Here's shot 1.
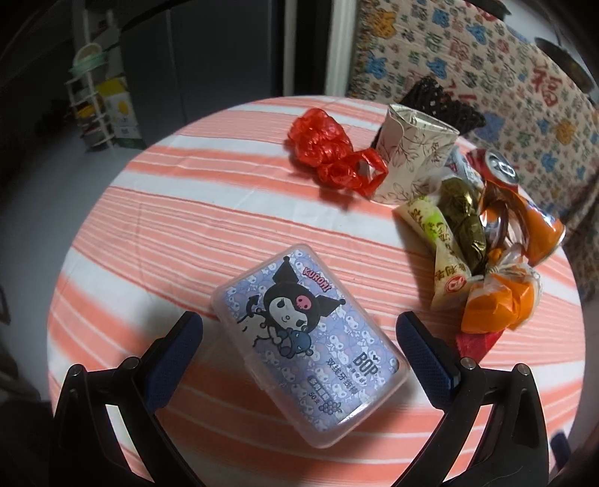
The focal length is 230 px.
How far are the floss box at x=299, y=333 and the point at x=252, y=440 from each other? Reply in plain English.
The floss box at x=299, y=333 and the point at x=252, y=440 are 79 millimeters apart.
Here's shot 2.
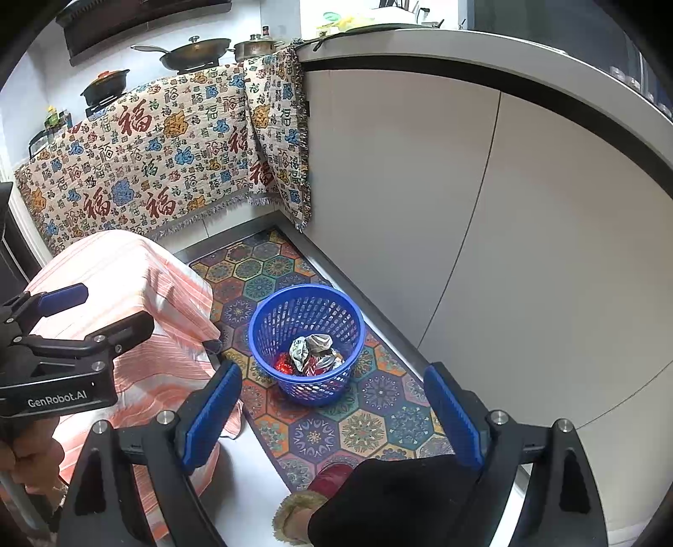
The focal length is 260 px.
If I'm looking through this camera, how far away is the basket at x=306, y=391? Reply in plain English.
The estimated depth of the basket at x=306, y=391 from the camera is 637 millimeters.
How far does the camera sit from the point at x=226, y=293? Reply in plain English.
Seen from the camera, the point at x=226, y=293 lies at a depth of 1020 millimeters.
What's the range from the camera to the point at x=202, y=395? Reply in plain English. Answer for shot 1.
The estimated depth of the point at x=202, y=395 from the camera is 114 millimeters.
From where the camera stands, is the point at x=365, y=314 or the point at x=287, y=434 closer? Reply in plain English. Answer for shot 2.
Looking at the point at x=365, y=314 and the point at x=287, y=434, what sits nearer the lens is the point at x=287, y=434.
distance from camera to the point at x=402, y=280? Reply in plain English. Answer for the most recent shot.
Measured from the camera, the point at x=402, y=280 is 790 millimeters away.
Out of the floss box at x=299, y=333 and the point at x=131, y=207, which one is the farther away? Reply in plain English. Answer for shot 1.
Of the floss box at x=299, y=333 and the point at x=131, y=207, the one farther from the camera is the point at x=131, y=207.
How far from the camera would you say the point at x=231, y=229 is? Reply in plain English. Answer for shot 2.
Seen from the camera, the point at x=231, y=229 lies at a depth of 1174 millimeters.
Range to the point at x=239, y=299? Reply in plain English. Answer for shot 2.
The camera is separated from the point at x=239, y=299 by 1005 millimeters.
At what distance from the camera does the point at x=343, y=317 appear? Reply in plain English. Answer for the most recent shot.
The distance from the camera to the point at x=343, y=317 comes out to 743 millimeters.
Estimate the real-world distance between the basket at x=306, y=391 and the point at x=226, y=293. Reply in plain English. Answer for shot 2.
A string stretched from the basket at x=306, y=391 to the point at x=226, y=293 would measure 590 millimeters.
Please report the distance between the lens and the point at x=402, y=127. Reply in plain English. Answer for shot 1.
The camera sees the point at x=402, y=127 at a depth of 150 millimeters.
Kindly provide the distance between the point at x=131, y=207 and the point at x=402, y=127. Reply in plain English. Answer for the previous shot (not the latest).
The direct distance between the point at x=131, y=207 and the point at x=402, y=127 works out to 262 millimeters.
